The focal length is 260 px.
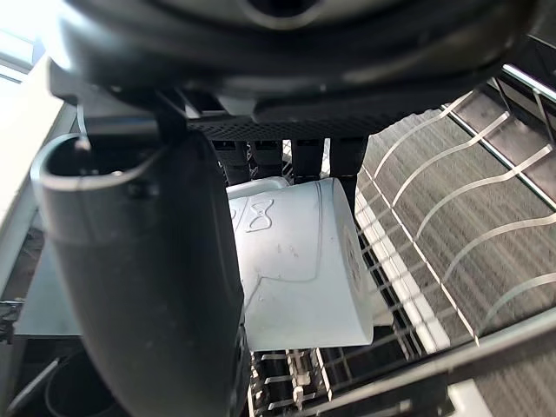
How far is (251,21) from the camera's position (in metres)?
0.040

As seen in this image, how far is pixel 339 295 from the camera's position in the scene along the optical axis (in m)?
0.084

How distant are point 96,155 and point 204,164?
0.78 inches

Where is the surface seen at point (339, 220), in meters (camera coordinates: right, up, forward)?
(0.021, -0.003, 0.095)

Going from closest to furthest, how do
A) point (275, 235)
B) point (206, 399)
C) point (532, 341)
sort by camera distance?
point (206, 399) → point (275, 235) → point (532, 341)

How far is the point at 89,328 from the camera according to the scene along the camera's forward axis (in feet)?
0.170

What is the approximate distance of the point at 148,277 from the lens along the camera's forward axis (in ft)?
0.160

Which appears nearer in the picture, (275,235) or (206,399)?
(206,399)

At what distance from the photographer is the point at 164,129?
5.0cm

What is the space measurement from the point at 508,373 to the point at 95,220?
9.63 inches

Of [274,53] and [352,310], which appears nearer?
[274,53]

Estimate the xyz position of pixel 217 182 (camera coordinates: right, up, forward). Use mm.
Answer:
(-15, 7, 61)

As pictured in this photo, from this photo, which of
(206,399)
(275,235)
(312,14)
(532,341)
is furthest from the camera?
(532,341)

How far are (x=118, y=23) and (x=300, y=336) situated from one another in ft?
0.281

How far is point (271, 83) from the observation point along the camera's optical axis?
0.047 meters

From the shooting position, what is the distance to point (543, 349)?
0.160 meters

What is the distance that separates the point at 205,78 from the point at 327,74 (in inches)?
0.83

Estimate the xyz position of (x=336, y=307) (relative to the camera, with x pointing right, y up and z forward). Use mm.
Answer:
(17, -30, 83)

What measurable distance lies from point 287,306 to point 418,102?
66mm

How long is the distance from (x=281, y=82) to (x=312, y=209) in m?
0.055

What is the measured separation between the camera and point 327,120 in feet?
0.256

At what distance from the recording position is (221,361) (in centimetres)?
6.4

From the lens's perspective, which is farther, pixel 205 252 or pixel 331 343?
pixel 331 343
